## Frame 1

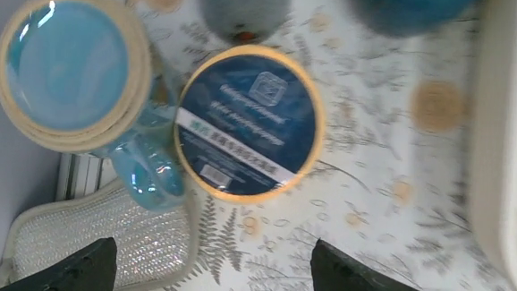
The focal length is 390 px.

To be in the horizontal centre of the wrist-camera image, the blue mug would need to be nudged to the right.
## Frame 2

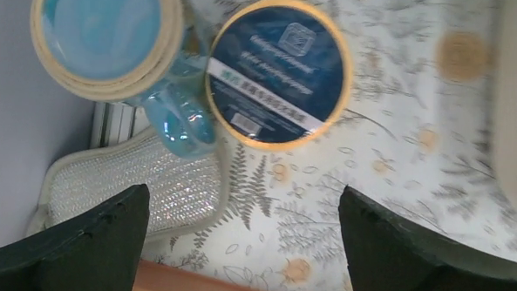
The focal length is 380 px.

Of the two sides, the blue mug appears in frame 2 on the left.
